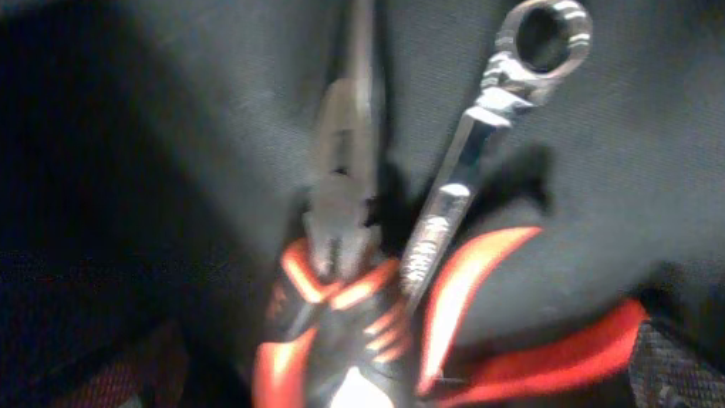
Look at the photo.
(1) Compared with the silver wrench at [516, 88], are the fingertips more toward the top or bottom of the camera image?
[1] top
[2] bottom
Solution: 2
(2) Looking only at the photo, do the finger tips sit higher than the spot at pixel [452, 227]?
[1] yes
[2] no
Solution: 2
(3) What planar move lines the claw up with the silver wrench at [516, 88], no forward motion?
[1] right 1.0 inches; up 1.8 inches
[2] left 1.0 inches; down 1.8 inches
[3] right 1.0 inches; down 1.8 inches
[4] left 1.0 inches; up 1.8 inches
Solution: 1
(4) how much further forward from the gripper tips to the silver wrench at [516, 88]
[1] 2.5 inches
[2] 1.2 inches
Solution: 2
